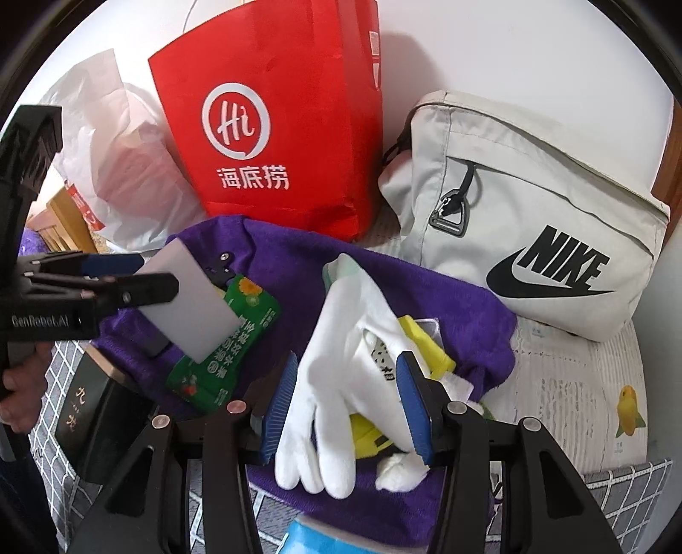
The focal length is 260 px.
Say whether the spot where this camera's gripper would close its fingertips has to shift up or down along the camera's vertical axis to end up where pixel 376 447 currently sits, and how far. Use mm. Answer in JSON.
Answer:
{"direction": "down", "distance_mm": 61}

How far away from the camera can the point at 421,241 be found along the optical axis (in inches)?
8.85

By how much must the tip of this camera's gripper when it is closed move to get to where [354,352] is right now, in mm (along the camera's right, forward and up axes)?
(3, 25, -1)

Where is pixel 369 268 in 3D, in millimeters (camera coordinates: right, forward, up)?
(21, 243, 20)

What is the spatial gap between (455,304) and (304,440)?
0.528 ft

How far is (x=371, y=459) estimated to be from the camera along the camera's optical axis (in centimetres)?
15.4

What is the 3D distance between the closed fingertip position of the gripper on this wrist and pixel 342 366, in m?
0.020

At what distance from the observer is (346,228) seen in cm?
26.8

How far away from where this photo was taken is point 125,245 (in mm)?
286

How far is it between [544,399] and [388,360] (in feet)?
0.533

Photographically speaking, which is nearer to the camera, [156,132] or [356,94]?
[356,94]

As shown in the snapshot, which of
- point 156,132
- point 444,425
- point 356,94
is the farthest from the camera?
point 156,132

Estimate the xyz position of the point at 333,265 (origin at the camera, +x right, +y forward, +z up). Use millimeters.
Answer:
(-10, 210, 19)

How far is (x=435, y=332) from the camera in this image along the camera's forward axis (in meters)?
0.206

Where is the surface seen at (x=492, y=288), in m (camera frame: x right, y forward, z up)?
(0.128, 0.205, 0.001)

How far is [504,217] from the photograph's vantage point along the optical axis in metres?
0.176

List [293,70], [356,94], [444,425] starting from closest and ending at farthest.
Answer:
1. [444,425]
2. [293,70]
3. [356,94]

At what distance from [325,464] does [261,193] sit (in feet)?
0.838

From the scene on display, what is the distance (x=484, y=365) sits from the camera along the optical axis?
16.4cm

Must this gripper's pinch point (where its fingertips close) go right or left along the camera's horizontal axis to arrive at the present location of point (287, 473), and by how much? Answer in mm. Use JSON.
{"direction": "left", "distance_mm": 36}

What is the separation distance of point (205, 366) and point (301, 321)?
0.096 meters

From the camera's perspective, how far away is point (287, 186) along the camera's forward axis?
24.2 cm

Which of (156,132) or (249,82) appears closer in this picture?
(249,82)

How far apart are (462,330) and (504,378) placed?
0.055 m

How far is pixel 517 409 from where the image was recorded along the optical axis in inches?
6.72

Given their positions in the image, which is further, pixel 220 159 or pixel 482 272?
pixel 220 159

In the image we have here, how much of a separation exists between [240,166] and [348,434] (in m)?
0.260
